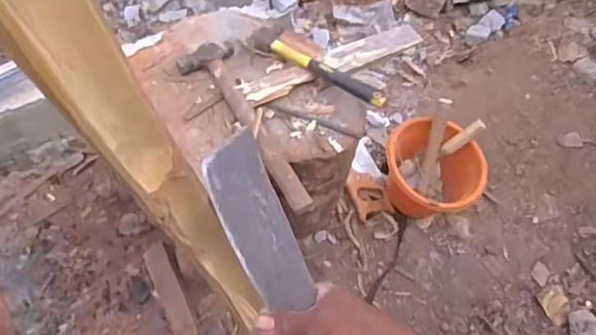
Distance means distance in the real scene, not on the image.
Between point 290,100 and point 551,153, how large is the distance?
3.124 feet

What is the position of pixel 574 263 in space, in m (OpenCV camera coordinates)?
(0.740, 0.256, 1.429)

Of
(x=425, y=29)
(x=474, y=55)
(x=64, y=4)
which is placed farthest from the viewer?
(x=425, y=29)

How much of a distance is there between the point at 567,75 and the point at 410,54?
496 millimetres

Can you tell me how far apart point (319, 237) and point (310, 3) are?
84.4 centimetres

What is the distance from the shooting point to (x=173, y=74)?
887mm

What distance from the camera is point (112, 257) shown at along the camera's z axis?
130.1cm

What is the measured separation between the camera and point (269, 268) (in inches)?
19.34

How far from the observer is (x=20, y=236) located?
4.224ft

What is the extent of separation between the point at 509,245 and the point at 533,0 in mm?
1030

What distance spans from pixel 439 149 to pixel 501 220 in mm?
281

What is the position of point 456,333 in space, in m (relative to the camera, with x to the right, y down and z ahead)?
(0.394, 0.414, 1.329)

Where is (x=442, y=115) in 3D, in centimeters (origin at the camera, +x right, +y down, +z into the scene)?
(35.2, -12.7, 129.5)

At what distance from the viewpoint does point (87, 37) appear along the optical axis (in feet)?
0.994

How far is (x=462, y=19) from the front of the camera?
77.12 inches

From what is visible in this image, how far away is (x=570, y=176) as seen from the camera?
147.8 cm

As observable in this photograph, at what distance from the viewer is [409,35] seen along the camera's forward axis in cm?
98.4

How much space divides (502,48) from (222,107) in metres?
1.154

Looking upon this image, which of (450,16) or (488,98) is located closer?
(488,98)

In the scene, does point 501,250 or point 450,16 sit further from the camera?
point 450,16

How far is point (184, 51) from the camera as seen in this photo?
2.955 feet

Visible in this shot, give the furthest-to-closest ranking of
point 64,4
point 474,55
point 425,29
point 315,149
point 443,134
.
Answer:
point 425,29 > point 474,55 > point 443,134 > point 315,149 > point 64,4

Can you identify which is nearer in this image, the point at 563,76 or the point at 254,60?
the point at 254,60
